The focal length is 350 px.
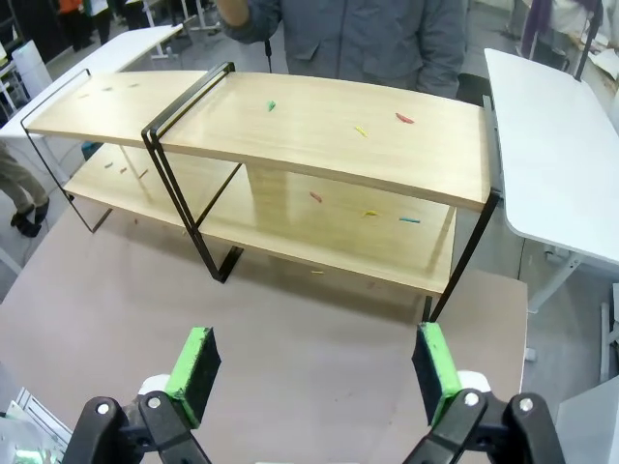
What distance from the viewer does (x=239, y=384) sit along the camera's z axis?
21.71 inches

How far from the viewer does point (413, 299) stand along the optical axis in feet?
2.051

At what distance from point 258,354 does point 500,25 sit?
4.447m

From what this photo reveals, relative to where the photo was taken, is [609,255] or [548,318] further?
[548,318]

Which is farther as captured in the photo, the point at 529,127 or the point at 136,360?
the point at 529,127

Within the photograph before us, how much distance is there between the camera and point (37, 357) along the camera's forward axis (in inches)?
22.90

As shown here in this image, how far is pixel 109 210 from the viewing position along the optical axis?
82.8cm

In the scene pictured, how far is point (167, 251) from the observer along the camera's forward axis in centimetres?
73.2

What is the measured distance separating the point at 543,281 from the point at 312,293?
53.15 inches

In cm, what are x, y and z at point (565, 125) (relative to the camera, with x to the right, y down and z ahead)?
(85.7, -38.1, 90.8)

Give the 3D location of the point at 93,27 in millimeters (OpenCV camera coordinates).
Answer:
(-2979, -2901, 3503)

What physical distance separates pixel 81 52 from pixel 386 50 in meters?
4.703

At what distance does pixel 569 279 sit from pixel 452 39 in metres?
1.401

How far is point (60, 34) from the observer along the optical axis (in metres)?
3.414

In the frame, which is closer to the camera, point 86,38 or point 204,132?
point 204,132

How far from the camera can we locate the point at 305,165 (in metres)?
0.360

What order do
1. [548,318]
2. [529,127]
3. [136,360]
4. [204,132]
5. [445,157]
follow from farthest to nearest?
1. [548,318]
2. [529,127]
3. [136,360]
4. [204,132]
5. [445,157]

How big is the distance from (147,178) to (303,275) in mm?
370

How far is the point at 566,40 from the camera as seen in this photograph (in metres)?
1.642

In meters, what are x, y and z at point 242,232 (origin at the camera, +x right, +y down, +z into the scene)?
(-0.106, -0.010, 0.541)

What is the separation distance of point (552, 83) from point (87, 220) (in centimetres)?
172.7

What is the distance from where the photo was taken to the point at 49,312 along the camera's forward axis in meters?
0.649

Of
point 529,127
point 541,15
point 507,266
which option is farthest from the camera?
point 541,15
